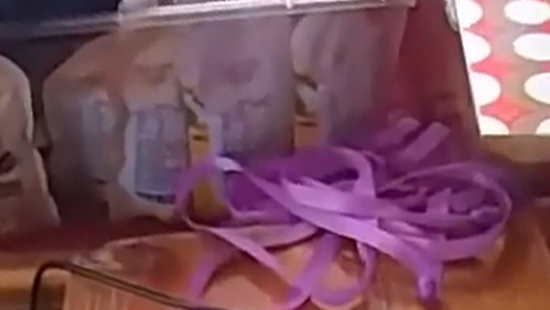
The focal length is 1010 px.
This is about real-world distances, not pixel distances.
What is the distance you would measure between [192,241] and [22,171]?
0.117 metres

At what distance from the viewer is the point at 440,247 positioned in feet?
1.487

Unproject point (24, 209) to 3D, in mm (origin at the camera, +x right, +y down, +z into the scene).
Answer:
(-138, 30, 551)

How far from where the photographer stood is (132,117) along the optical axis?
20.69 inches

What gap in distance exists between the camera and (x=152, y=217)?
0.559 meters

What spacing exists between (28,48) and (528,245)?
255 mm

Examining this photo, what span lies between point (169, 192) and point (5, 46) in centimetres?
12.4

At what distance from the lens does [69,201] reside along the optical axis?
57.7 centimetres

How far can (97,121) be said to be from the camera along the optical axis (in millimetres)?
536

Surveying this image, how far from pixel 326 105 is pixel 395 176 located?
0.059m

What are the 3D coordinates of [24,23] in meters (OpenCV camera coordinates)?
(-0.115, -0.060, 0.461)

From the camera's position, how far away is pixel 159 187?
548 millimetres

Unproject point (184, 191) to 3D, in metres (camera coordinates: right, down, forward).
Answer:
(-0.049, 0.020, 0.543)

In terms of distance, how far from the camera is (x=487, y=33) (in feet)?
1.419

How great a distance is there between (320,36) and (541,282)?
0.523 feet

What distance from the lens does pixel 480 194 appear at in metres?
0.495

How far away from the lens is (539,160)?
0.522 meters

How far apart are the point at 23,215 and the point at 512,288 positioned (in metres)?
0.268
